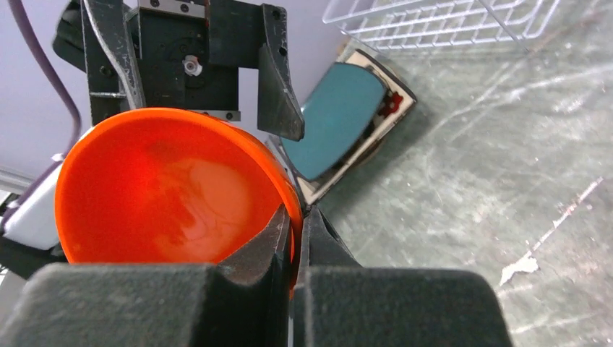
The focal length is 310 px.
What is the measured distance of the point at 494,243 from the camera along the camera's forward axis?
286mm

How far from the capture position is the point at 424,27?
1.577ft

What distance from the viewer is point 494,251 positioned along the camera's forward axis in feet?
0.93

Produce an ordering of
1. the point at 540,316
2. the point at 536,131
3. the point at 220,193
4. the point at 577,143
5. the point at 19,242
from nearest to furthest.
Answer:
the point at 220,193 < the point at 540,316 < the point at 577,143 < the point at 536,131 < the point at 19,242

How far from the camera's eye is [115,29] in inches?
7.23

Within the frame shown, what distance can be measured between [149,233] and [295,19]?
1.978 feet

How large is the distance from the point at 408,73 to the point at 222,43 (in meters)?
0.32

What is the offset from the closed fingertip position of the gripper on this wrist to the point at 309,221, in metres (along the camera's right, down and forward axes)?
(0.005, 0.000, -0.032)

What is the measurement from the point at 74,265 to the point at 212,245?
0.14 m

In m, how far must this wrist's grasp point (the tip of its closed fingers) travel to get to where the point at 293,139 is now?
0.08

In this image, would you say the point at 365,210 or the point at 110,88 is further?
the point at 365,210

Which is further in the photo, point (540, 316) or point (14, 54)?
point (14, 54)

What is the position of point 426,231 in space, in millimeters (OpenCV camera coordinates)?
(125, 65, 343)

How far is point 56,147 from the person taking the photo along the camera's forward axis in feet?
1.99

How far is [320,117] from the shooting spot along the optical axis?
50.5 centimetres

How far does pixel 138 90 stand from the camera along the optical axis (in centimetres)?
16.9

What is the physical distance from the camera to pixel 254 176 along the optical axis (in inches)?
5.99

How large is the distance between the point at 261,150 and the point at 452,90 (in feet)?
1.15

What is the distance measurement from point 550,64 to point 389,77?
181mm

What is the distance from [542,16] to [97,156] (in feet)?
1.42

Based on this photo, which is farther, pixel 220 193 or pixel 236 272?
pixel 220 193

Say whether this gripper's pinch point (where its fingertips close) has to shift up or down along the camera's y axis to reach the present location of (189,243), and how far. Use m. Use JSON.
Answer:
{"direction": "down", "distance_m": 0.019}

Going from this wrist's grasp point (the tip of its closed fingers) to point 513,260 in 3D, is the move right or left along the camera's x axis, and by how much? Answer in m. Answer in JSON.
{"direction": "right", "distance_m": 0.180}

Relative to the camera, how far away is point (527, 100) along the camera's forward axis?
315mm

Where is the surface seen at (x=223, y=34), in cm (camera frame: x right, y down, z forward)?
(-6.9, -10.7, 24.3)

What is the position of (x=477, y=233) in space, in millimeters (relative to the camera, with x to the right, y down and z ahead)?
(160, 60, 301)

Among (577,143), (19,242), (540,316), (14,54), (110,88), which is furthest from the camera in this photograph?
(14,54)
